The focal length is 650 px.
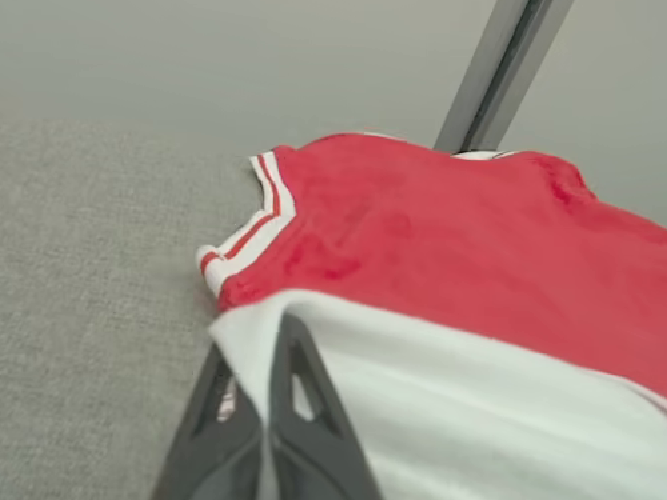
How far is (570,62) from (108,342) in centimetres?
60.2

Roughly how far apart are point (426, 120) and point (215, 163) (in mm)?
415

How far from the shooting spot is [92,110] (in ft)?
2.232

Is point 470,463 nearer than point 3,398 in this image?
Yes

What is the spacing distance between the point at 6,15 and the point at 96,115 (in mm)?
127

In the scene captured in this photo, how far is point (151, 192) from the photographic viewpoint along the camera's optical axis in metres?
0.298

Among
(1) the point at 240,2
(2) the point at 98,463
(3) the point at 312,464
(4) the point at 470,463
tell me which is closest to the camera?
(3) the point at 312,464

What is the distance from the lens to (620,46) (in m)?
0.670

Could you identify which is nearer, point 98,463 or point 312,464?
point 312,464

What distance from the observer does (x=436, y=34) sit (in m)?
0.668

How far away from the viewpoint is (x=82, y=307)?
21.5 cm

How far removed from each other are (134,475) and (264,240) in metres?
0.123

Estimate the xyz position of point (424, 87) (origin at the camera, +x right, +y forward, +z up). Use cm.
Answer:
(9.3, 69.6, 16.8)

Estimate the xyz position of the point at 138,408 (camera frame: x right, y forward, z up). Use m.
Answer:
(-0.058, 0.187, -0.047)

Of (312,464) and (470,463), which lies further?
(470,463)

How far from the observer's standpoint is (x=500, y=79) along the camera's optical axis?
0.703 meters

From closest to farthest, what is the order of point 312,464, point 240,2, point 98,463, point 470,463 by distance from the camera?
point 312,464 → point 470,463 → point 98,463 → point 240,2

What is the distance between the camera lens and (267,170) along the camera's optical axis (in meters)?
0.339

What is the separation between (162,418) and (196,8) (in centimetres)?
53.7

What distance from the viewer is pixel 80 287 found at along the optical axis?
22.4 centimetres

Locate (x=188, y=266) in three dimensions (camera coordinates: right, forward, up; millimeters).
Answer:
(-57, 254, -6)

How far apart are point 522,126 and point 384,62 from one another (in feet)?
0.530

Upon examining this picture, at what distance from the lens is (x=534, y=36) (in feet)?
2.191
